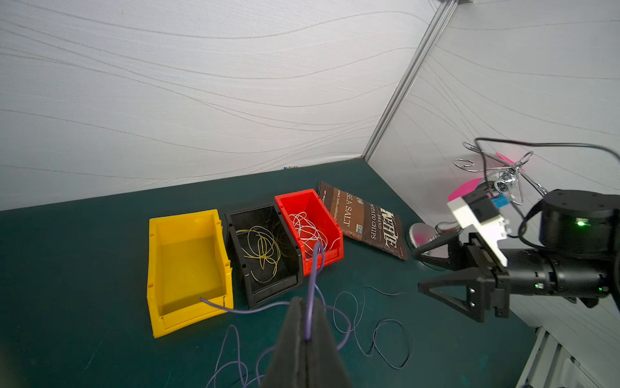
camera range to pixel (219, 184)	0.614 meters
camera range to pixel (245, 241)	0.510 meters
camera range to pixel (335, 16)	0.511 meters
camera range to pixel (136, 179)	0.525 meters
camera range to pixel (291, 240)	0.457 meters
